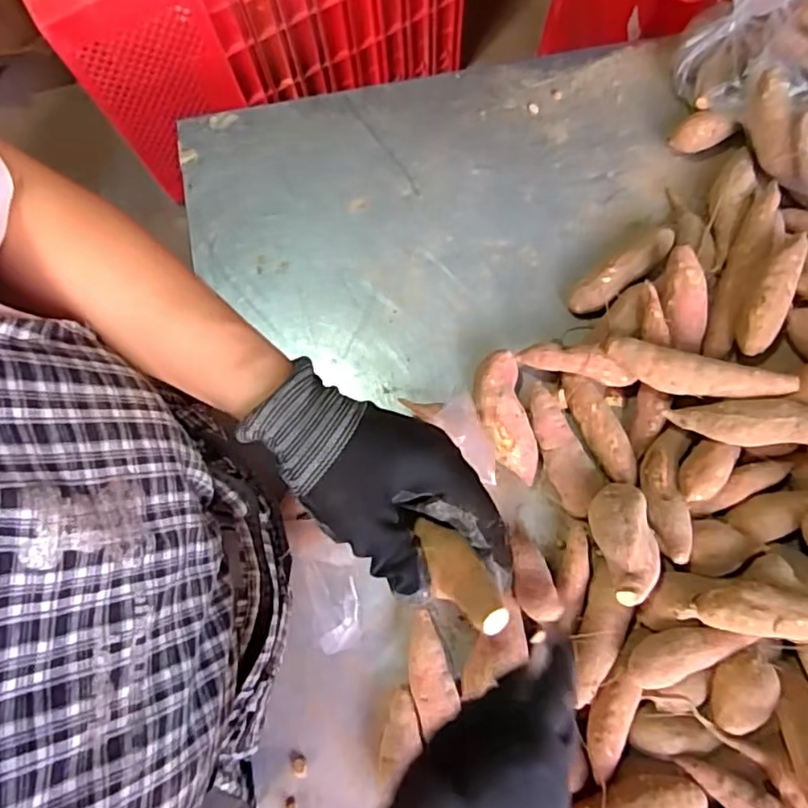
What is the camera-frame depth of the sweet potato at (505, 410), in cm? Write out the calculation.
Edges: (494, 352), (527, 486)
Physical size across the view ≈ 12.3 cm
Apparent size = √((527 - 494)² + (486 - 352)²) = 138 px
Focal length ≈ 620 px
Distance from the camera = focal length · physical size / apparent size = 620 · 12.3 / 138 = 55.3 cm
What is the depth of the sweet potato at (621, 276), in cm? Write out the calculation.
Edges: (569, 311), (674, 232)
Physical size across the view ≈ 12.3 cm
Apparent size = √((674 - 569)² + (311 - 232)²) = 131 px
Distance from the camera = focal length · physical size / apparent size = 620 · 12.3 / 131 = 58.2 cm
